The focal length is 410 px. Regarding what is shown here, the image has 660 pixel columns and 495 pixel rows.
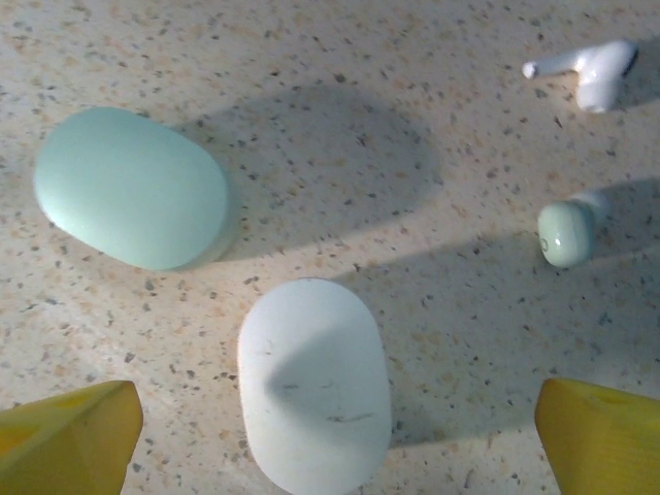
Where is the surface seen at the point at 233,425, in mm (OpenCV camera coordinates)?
(-32, 57, 131)

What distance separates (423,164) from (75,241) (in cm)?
12.3

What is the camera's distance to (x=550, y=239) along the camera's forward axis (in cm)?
12.7

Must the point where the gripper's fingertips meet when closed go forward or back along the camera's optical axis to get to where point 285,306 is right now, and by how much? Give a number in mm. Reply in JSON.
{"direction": "forward", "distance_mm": 19}

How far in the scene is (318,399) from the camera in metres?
0.108

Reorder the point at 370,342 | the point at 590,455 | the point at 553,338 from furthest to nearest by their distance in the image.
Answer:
the point at 553,338 > the point at 370,342 > the point at 590,455

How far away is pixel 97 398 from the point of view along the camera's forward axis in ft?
0.261

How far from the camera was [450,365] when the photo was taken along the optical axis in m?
0.132

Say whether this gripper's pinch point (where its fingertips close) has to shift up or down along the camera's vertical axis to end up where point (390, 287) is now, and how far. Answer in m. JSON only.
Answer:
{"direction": "up", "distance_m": 0.023}

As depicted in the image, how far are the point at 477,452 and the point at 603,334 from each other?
0.187 feet

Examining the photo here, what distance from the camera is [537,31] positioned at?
0.143 meters

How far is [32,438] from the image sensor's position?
0.066m

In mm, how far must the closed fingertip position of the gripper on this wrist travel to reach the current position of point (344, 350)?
19

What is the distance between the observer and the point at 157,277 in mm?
136

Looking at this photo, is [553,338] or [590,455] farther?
[553,338]

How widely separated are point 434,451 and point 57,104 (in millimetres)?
176

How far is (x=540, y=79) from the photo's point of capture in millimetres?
142

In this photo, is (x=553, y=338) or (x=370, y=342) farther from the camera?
(x=553, y=338)

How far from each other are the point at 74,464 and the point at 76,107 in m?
0.123

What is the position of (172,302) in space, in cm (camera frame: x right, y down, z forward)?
(-5.3, 1.7, 13.5)

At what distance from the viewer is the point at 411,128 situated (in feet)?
0.461

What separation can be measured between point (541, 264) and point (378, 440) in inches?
3.12

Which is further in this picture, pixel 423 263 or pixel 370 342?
pixel 423 263

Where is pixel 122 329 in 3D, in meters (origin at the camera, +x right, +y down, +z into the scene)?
(-0.070, 0.026, 0.134)

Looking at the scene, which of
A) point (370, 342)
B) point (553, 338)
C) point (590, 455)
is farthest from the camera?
point (553, 338)

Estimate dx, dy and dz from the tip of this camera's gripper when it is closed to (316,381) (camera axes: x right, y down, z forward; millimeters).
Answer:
(-6, 0, 15)

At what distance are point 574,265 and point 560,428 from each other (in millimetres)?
61
